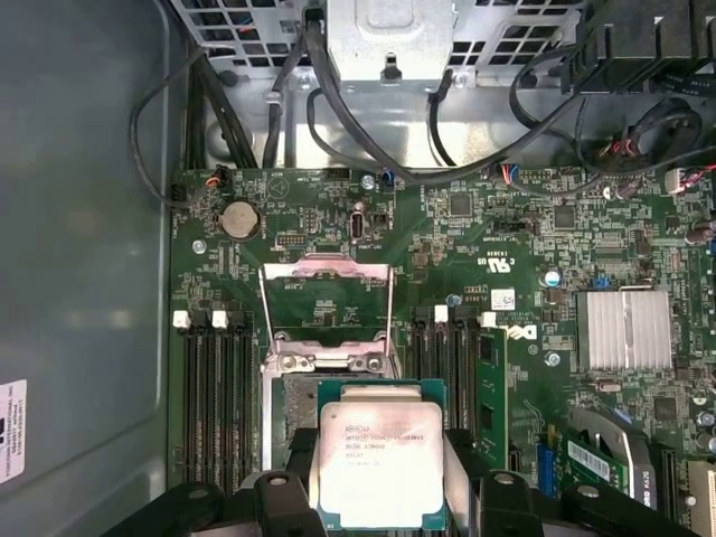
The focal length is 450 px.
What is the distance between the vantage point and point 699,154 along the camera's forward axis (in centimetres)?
24.5

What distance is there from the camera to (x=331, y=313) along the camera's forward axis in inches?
9.65

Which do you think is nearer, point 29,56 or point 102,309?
point 29,56

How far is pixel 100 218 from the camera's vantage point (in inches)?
7.32

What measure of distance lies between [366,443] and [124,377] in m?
0.122

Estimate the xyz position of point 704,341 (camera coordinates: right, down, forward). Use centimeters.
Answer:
(19.2, 3.8, 24.1)

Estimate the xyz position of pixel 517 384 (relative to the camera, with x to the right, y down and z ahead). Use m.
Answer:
(0.088, 0.061, 0.242)

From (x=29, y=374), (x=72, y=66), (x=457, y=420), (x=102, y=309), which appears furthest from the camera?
(x=457, y=420)

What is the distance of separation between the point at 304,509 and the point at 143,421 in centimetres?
16.2

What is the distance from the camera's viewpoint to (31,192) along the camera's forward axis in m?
0.147

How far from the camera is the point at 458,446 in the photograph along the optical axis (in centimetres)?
13.7

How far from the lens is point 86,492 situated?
176 millimetres

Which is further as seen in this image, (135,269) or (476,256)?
(476,256)

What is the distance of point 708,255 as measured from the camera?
0.244 meters

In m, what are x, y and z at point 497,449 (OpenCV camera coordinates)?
(0.069, 0.085, 0.213)

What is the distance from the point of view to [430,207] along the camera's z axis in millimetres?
249

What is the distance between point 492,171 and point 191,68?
0.189 metres

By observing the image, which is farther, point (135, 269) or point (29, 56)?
point (135, 269)

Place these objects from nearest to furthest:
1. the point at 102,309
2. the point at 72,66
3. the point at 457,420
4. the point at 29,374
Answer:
1. the point at 29,374
2. the point at 72,66
3. the point at 102,309
4. the point at 457,420

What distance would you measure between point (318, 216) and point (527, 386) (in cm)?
14.8

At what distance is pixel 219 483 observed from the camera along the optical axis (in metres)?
0.237

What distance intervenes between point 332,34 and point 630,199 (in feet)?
0.615
